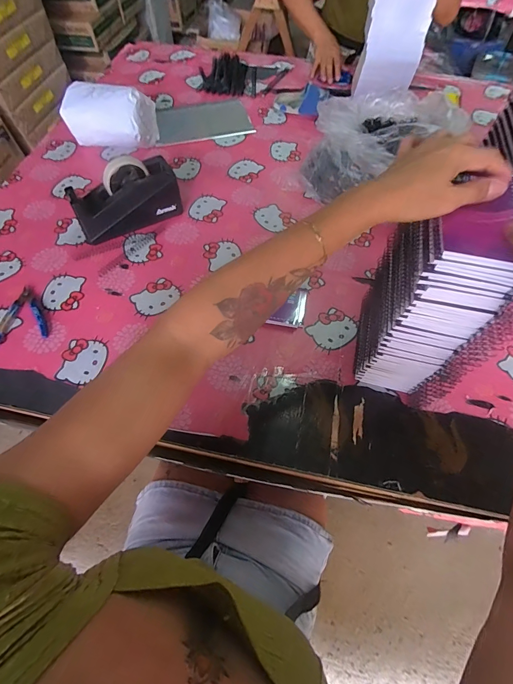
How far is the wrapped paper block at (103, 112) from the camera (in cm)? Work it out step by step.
Edge pixels: (59, 111), (156, 122)
Real span ~ 22.6 cm
Apparent span = sqrt((156 - 59)**2 + (122 - 111)**2) = 98 px
Focal length ~ 330 px
Distance from the camera = focal length * real span / apparent span = 330 * 22.6 / 98 = 76.1 cm
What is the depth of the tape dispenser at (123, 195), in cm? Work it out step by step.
Edge pixels: (74, 214), (175, 176)
Real span ~ 20.8 cm
Apparent span = sqrt((175 - 74)**2 + (214 - 176)**2) = 108 px
Distance from the camera = focal length * real span / apparent span = 330 * 20.8 / 108 = 63.6 cm
